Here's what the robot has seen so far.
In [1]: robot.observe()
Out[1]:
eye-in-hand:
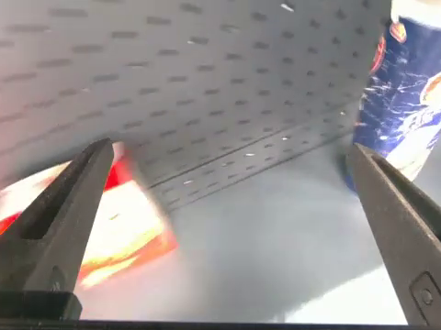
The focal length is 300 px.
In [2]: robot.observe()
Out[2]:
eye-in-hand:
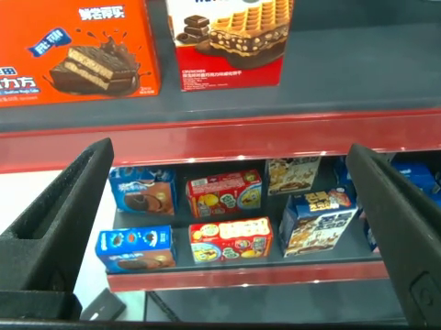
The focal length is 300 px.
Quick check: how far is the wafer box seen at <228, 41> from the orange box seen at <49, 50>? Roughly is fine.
About 6 inches

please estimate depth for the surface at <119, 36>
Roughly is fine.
About 9 inches

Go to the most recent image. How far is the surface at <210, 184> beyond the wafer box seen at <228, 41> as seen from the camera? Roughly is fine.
About 13 inches

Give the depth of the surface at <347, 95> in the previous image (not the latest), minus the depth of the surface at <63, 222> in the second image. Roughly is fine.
10 inches

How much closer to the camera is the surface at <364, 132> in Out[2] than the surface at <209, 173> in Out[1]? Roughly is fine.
2 inches

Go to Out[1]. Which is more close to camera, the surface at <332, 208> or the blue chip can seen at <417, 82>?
The blue chip can seen at <417, 82>

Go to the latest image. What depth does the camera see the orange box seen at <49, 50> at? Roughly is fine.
About 9 inches

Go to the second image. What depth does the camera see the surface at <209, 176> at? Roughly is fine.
About 23 inches

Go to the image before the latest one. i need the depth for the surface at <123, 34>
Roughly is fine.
About 8 inches

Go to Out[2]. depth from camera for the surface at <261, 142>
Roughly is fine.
About 11 inches

